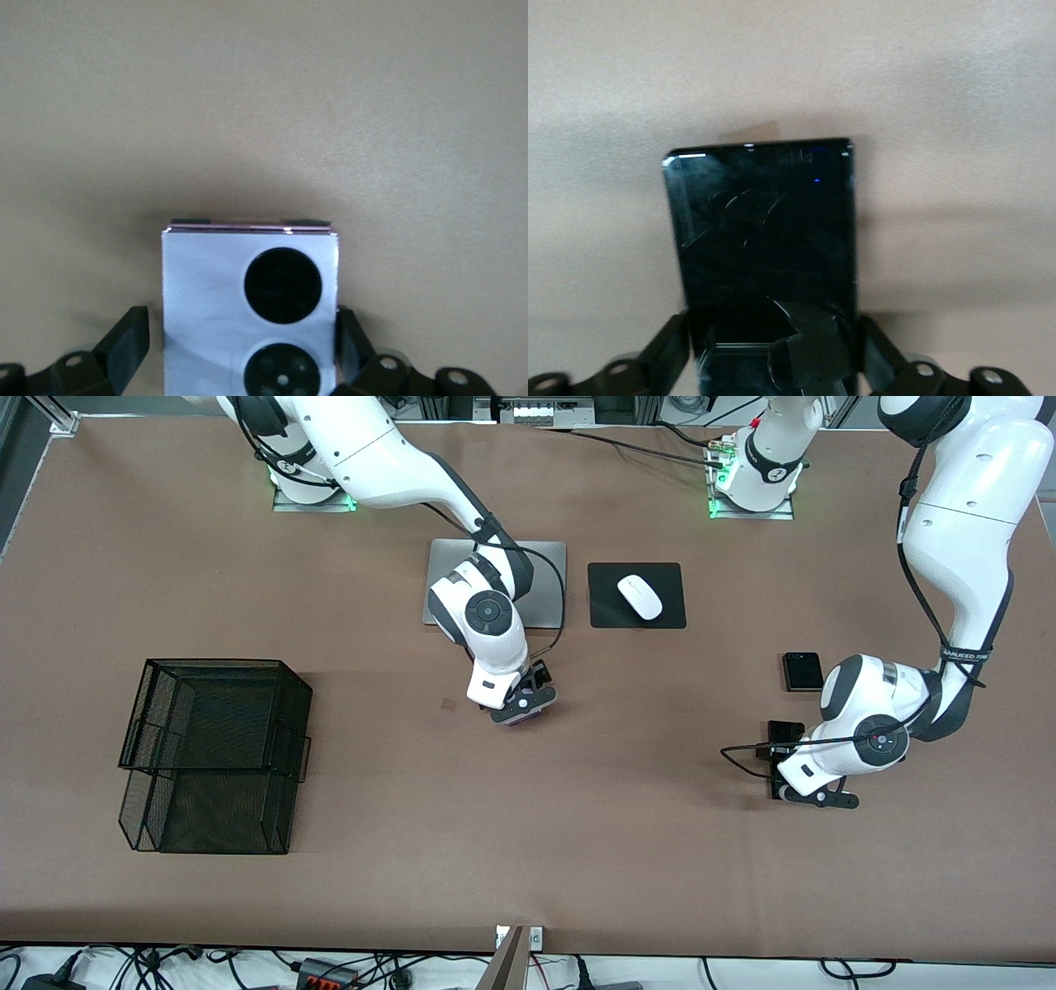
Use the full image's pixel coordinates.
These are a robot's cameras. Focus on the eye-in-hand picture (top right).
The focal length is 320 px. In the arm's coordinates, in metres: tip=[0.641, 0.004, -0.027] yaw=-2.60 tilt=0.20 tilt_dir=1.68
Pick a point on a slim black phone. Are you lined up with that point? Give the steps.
Slim black phone: at (768, 264)
Going straight down, the gripper lands at: (774, 322)
Offset right in the picture ≈ 0.004 m
Offset up in the picture ≈ 0.047 m
Picture right, in the arm's axes = (cos(yaw), sin(yaw)) = (cos(-2.60), sin(-2.60)) = (-0.857, -0.516)
Picture up, in the arm's axes = (-sin(yaw), cos(yaw)) = (0.516, -0.857)
Move = offset right × picture right + offset up × picture up = 0.004 × (-0.857, -0.516) + 0.047 × (0.516, -0.857) = (0.021, -0.042) m
Goal = tip + move = (0.641, 0.004) + (0.021, -0.042) = (0.662, -0.038) m
Length of the move = √(0.021² + (-0.042)²) = 0.047 m
Lined up (within 0.02 m)? 0.047 ≥ 0.02, so no
